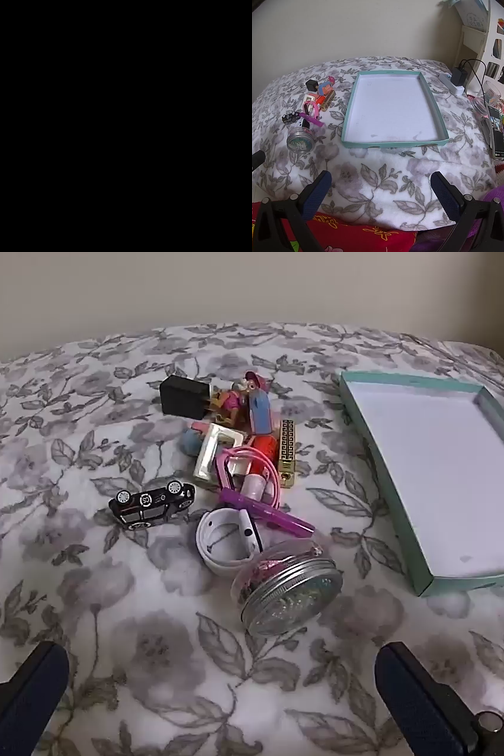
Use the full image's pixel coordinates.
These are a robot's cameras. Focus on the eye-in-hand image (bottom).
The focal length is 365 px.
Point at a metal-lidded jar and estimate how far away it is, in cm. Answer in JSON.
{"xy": [290, 593], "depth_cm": 20.8}
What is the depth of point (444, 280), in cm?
45.5
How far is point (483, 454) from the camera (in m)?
0.337
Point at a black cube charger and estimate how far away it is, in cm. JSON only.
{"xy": [184, 395], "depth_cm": 37.9}
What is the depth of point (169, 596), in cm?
27.1
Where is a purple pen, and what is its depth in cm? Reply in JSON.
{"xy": [269, 513], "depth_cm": 28.2}
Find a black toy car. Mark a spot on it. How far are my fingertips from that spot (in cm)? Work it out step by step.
Where the fingertips would meet: at (218, 635), depth ≈ 13.1 cm
Black toy car: at (153, 504), depth ≈ 29.2 cm
Forward = object depth - fingertip depth = 29.2 - 13.1 = 16.1 cm
Right of the fingertips ≈ -5.3 cm
Down from the fingertips ≈ -6.4 cm
Straight-line distance = √(forward² + right² + down²) = √(16.1² + (-5.3)² + (-6.4)²) = 18.1 cm
